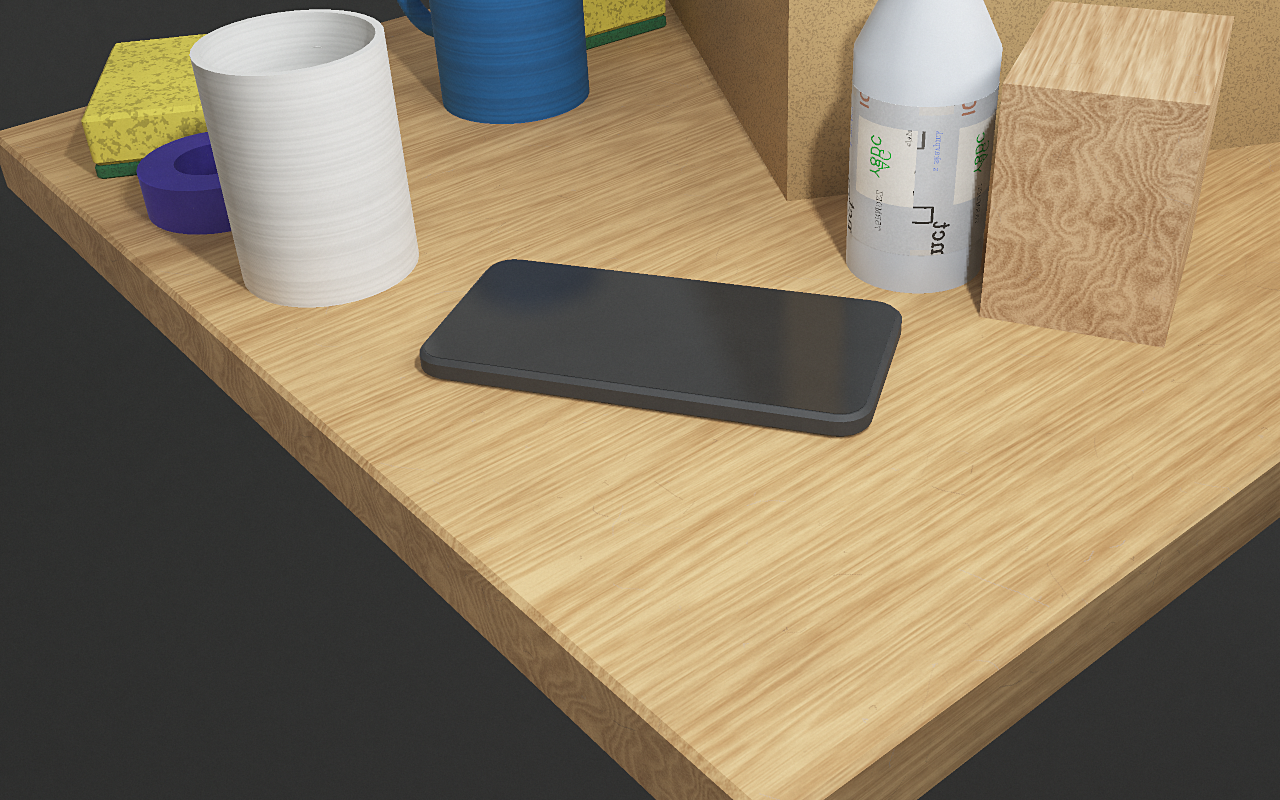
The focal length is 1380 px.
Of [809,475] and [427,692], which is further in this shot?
[427,692]

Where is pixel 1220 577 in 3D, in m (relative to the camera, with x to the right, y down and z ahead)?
(0.678, 0.207, 1.616)

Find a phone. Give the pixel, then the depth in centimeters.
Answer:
[671,345], 44.9 centimeters

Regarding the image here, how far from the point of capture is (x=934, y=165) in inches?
18.03

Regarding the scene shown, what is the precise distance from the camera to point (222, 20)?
11.515 feet

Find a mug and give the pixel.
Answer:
(308,155)

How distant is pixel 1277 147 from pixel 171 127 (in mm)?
464

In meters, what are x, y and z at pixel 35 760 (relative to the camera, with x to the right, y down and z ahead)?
(-0.643, 0.384, 1.473)

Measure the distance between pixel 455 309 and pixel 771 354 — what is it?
0.368 ft

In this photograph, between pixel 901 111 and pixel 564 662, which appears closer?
pixel 564 662

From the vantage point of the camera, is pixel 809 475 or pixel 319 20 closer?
pixel 809 475

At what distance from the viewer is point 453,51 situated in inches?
24.44

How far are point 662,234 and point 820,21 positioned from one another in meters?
0.098

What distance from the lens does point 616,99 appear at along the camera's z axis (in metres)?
0.649

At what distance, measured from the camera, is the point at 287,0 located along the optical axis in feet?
11.877

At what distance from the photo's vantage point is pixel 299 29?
50.6 centimetres

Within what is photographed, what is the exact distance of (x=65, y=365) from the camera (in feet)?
7.035

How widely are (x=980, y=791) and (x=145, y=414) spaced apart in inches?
50.89

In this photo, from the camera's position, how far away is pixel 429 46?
72.3cm
